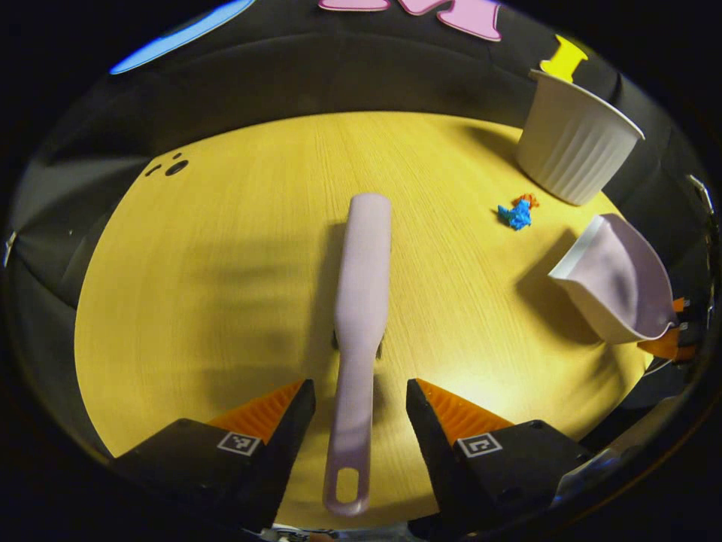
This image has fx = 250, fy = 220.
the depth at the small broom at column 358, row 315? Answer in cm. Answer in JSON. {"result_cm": 14.0}
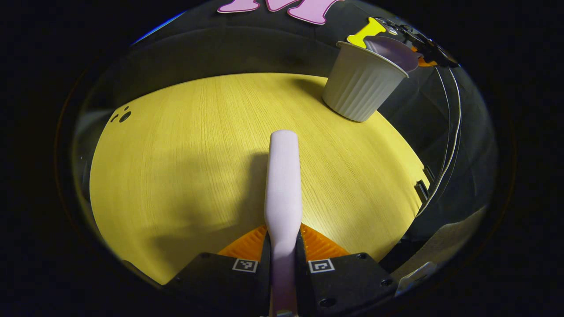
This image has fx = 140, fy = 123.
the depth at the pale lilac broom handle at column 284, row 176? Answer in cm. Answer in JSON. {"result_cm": 12.7}
